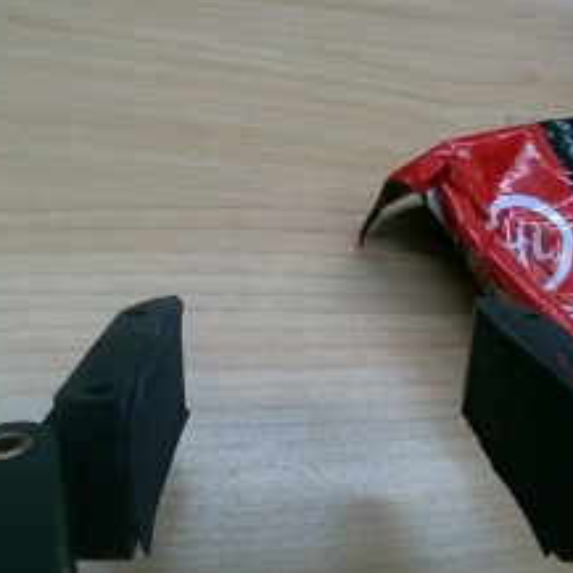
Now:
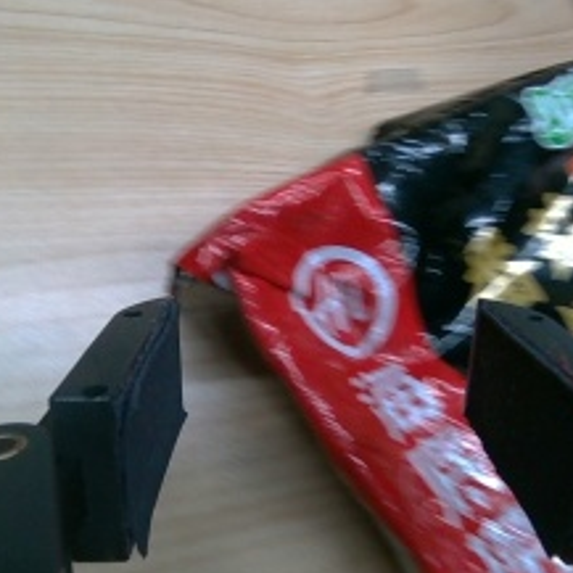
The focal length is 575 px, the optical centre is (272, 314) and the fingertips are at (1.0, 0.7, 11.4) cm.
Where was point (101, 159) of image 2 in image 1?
[291, 148]
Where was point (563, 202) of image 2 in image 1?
out of view
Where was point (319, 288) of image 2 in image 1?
[510, 224]
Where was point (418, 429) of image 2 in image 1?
out of view
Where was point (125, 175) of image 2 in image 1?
[311, 160]
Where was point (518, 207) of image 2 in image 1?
out of view
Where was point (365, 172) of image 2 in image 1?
[543, 140]
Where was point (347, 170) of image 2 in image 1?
[528, 134]
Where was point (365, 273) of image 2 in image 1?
[549, 222]
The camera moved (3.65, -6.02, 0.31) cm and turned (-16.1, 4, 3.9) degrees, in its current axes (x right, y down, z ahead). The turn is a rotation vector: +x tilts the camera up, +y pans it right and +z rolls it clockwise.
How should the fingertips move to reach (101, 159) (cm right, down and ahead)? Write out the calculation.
In image 1: (291, 148)
Lens distortion: small
With the camera's turn undone = (291, 148) rotated by (16.1, -4, -3.9) degrees = (232, -48)
Shift in y = -48 - 159 = -207 px
Pixels from centre = -48 - 314 = -362 px
Depth = (focal length * move down - pixels from centre * move ahead) / shift = (575 * (-6.02) - (-362) * 0.31) / (-207) = (-3461.5 - (-112.22)) / (-207) = -3349.28 / (-207) = 16.2 cm
Right of the camera = (x - centre x) * depth / focal length = (101 - 272) * 16.2 / 575 = -4.8 cm
Down from the camera = (y - centre y) * depth / focal length = (159 - 314) * 16.2 / 575 = -4.4 cm
From the fingertips = (right, down, depth) - fingertips = (-4.8, -4.4, 16.2) - (1.0, 0.7, 11.4) = (-5.8, -5.1, 4.8) cm
Would closing now pinch that exact spot? no
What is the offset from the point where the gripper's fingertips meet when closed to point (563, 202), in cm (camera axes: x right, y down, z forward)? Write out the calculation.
In image 1: out of view, so can't triangulate
Estimated depth: about 16.1 cm
Right of the camera = (x - centre x) * depth / focal length = (563 - 272) * 16.1 / 575 = 8.1 cm
Down from the camera = (y - centre y) * depth / focal length = (202 - 314) * 16.1 / 575 = -3.1 cm
From the fingertips = (right, down, depth) - fingertips = (8.1, -3.1, 16.1) - (1.0, 0.7, 11.4) = (7.1, -3.8, 4.7) cm
Would closing now pinch that exact spot? no
